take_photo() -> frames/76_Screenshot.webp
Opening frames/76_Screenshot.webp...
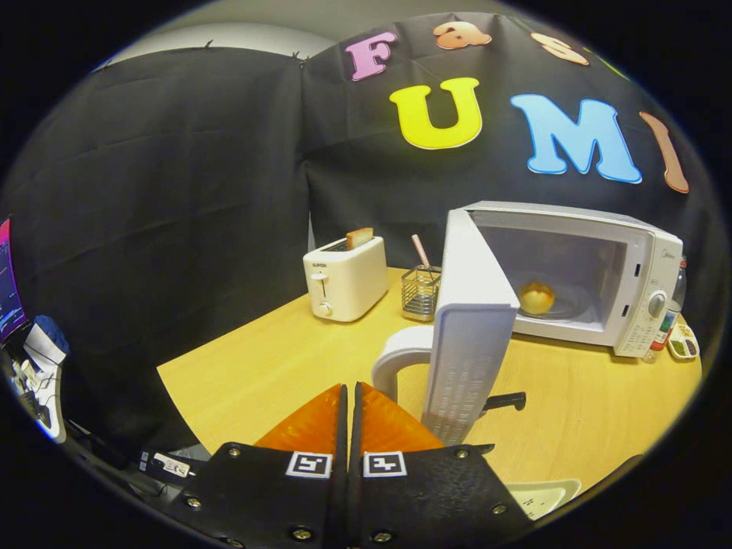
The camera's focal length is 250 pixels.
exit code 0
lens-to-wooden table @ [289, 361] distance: 42.5 cm
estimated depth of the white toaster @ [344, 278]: 50.4 cm
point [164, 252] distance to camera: 61.6 cm
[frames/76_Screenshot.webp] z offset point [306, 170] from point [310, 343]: 49.8 cm
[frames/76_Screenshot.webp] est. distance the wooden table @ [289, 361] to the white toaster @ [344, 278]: 21.3 cm
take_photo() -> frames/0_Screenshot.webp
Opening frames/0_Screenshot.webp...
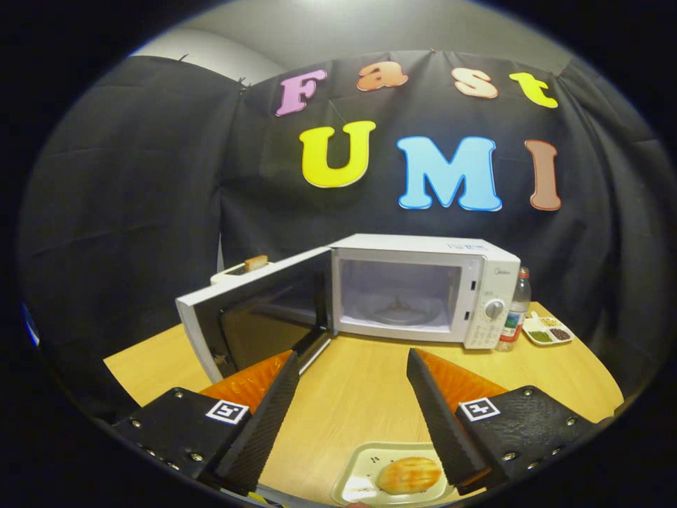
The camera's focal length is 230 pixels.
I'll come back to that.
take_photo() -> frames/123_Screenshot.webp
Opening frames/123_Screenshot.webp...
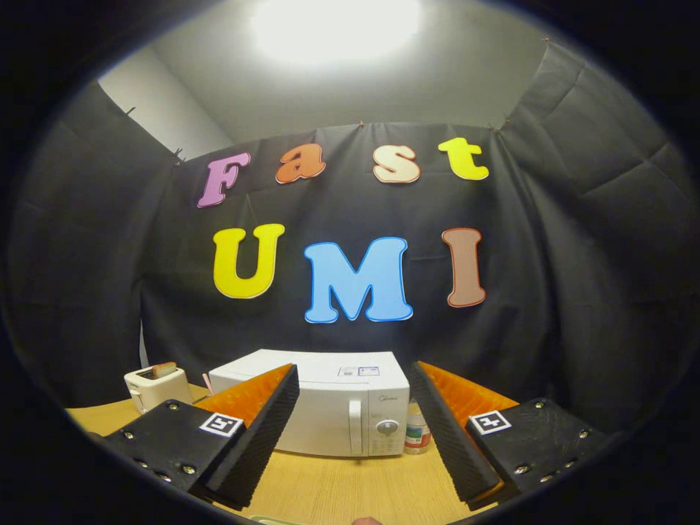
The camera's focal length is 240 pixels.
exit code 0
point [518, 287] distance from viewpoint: 64.1 cm
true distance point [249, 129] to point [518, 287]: 285.3 cm
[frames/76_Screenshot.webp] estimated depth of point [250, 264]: 87.2 cm
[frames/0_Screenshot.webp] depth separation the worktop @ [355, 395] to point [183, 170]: 44.4 cm
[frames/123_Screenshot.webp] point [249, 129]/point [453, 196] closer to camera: Point [453, 196]
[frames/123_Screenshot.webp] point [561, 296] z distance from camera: 51.4 cm
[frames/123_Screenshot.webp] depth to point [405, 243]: 76.1 cm
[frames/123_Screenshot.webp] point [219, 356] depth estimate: 74.7 cm
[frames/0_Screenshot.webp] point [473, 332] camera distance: 38.5 cm
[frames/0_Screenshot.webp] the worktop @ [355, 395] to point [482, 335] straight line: 28.8 cm
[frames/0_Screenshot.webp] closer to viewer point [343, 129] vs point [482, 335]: Point [482, 335]
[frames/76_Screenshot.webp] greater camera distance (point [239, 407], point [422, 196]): Point [422, 196]
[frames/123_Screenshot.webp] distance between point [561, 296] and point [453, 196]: 54.8 cm
